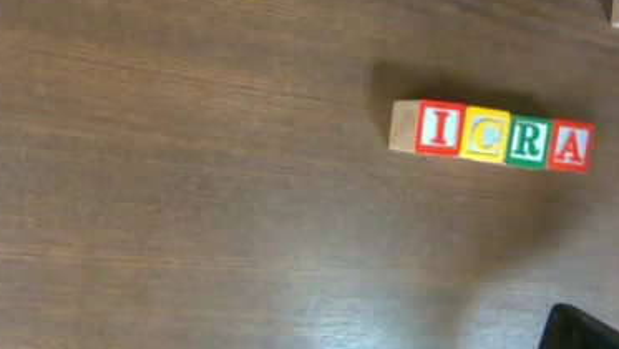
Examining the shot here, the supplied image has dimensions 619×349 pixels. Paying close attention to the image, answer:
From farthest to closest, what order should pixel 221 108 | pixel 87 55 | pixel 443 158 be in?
pixel 443 158, pixel 221 108, pixel 87 55

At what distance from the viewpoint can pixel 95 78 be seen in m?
0.277

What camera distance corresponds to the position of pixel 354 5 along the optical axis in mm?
322

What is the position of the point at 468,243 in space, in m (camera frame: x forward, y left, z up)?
(0.370, -0.103, -0.045)

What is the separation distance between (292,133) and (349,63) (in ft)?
0.177

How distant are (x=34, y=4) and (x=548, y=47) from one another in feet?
1.041

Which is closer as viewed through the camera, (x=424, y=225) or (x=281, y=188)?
(x=281, y=188)

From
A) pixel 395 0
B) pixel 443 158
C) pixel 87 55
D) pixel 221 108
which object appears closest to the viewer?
pixel 87 55

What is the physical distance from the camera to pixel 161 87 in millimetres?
289

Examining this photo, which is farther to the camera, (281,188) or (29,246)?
(281,188)

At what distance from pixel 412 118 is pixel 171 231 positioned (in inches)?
6.00

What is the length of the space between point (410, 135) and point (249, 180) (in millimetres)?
97

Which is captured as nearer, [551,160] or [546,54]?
[551,160]

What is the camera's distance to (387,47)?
33.2 cm

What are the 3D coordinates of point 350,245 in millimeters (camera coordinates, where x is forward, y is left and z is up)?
(341, -24, -43)

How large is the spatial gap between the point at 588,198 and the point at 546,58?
0.337ft

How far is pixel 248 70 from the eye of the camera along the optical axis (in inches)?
12.00

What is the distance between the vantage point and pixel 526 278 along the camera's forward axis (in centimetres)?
39.0

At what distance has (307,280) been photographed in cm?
33.4

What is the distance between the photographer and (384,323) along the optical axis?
356mm

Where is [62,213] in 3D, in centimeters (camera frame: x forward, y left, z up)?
(28.0, 13.5, -2.1)

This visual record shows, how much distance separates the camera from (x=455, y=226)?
365 mm

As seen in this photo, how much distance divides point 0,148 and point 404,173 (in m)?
0.235
